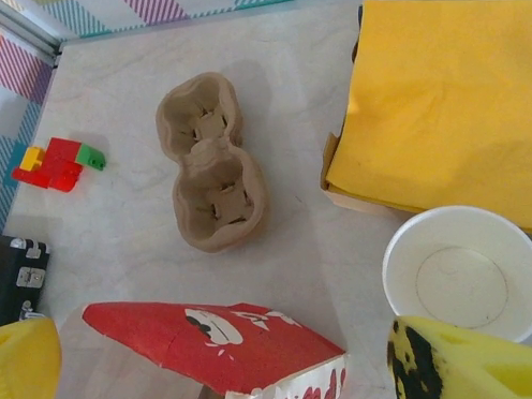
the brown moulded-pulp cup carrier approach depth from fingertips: 0.381 m
